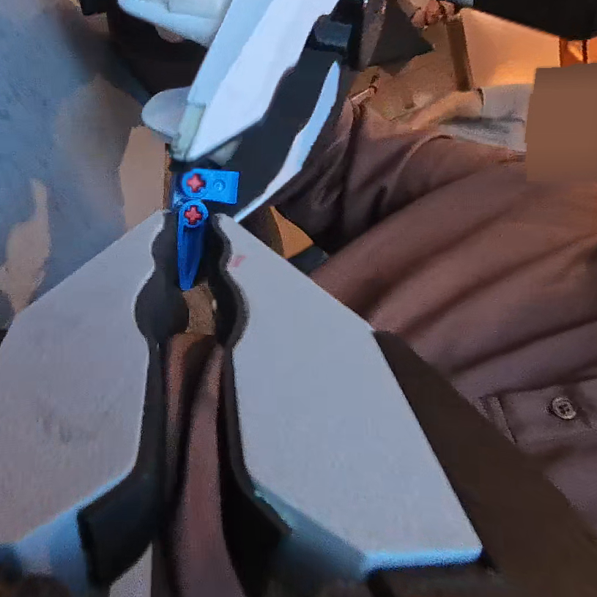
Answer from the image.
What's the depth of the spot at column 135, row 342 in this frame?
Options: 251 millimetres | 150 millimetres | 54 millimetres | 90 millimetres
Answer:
90 millimetres
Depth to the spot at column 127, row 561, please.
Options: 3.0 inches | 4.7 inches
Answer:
3.0 inches
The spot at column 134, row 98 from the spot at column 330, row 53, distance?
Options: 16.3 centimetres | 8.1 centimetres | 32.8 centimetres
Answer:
16.3 centimetres
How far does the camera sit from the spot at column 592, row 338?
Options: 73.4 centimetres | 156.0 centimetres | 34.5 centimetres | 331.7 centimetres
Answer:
34.5 centimetres
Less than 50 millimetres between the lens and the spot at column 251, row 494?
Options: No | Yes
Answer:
No
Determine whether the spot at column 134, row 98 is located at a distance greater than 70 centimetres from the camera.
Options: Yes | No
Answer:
No
